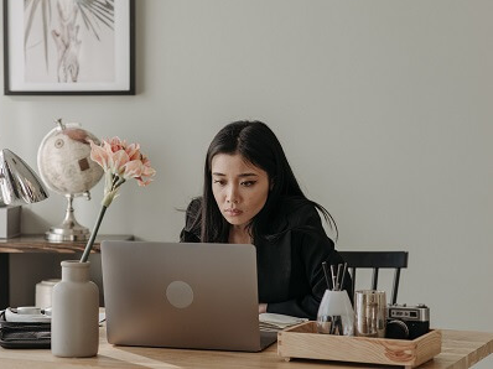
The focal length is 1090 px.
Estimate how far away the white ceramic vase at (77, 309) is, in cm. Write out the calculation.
Edges: (76, 260), (74, 357)
Physical span ≈ 20.9 cm
Span in the image = sqrt((76 - 74)^2 + (357 - 260)^2) = 97 px
Distance = focal length * physical span / span in the image = 1090 * 20.9 / 97 = 234.9 cm
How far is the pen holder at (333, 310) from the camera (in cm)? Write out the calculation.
Edges: (335, 289), (335, 334)
Physical span ≈ 9.6 cm
Span in the image = 334 - 289 = 45 px
Distance = focal length * physical span / span in the image = 1090 * 9.6 / 45 = 232.5 cm
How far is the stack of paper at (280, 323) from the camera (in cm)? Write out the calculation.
Edges: (258, 321), (308, 321)
Physical span ≈ 11.9 cm
Span in the image = 308 - 258 = 50 px
Distance = focal length * physical span / span in the image = 1090 * 11.9 / 50 = 259.4 cm
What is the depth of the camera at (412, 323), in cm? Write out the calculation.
Edges: (387, 320), (430, 320)
Physical span ≈ 9.1 cm
Span in the image = 430 - 387 = 43 px
Distance = focal length * physical span / span in the image = 1090 * 9.1 / 43 = 230.7 cm
